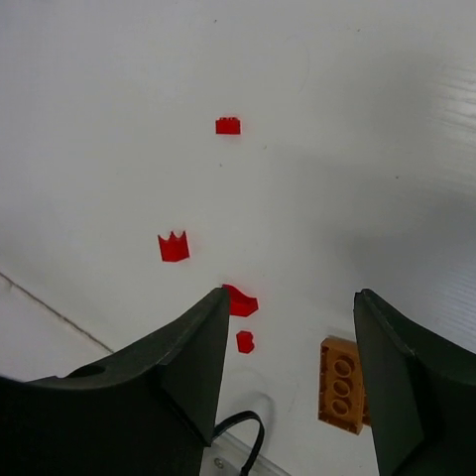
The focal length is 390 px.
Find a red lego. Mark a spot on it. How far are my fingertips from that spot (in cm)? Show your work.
Where the fingertips would meet: at (290, 299), depth ≈ 14.9 cm
Red lego: at (175, 248), depth ≈ 32.5 cm
Ahead = object depth - fingertip depth = 32.5 - 14.9 = 17.6 cm
Right of the fingertips ≈ -9.9 cm
Down from the fingertips ≈ -1.7 cm
Distance = sqrt(ahead^2 + right^2 + down^2) = sqrt(17.6^2 + (-9.9)^2 + (-1.7)^2) = 20.3 cm
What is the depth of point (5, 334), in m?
0.522
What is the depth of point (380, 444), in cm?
10.9
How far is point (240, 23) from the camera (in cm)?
24.7
